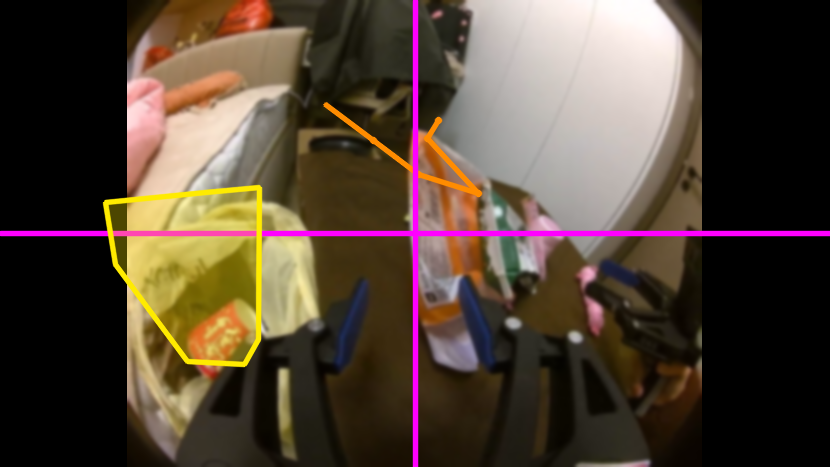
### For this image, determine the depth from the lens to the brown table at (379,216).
approximately 261 mm

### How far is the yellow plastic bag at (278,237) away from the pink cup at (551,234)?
approximately 335 mm

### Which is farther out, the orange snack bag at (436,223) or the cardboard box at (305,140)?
the cardboard box

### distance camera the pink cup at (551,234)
approximately 259 mm

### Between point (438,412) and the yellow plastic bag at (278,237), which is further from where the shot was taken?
the yellow plastic bag at (278,237)

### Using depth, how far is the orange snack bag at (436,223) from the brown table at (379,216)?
approximately 107 mm

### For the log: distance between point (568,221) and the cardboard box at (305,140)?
approximately 1039 mm

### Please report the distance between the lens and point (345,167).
approximately 318 mm

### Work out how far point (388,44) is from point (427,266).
approximately 889 mm

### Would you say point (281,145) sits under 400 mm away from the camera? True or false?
false

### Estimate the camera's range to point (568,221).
approximately 607 mm

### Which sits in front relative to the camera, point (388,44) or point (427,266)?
point (427,266)

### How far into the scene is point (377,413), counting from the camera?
approximately 110 mm

